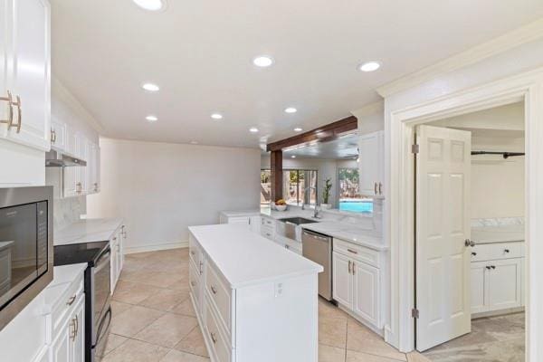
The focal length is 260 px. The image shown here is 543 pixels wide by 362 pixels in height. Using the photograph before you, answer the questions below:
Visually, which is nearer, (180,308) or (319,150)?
(180,308)

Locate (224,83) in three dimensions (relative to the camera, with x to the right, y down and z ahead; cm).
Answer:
(-42, -88, 231)

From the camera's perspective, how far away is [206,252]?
2.15m

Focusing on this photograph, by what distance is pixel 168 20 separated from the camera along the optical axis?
139 centimetres

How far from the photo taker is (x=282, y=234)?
4.65 metres

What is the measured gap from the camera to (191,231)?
2941 millimetres

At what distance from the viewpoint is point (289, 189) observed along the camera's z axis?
32.0 ft

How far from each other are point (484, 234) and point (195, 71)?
3550mm

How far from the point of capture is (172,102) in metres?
2.85

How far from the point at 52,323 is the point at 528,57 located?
2957mm

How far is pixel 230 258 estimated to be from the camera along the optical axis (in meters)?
1.97

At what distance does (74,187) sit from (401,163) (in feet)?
11.4

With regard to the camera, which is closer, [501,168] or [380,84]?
[380,84]

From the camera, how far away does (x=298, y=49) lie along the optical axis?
170 centimetres

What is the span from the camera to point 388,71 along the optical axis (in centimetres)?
205

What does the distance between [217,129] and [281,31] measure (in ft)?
9.78

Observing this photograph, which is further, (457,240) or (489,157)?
(489,157)

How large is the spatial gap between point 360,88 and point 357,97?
0.26 meters

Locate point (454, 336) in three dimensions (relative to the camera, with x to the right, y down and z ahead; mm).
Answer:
(1768, 1497, 2465)

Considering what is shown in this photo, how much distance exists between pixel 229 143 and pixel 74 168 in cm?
321

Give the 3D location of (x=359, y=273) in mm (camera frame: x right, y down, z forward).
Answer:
(931, 978, 2695)

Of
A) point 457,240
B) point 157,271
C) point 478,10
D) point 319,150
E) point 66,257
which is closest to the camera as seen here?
point 478,10

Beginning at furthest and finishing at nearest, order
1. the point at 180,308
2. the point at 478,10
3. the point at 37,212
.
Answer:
the point at 180,308, the point at 478,10, the point at 37,212
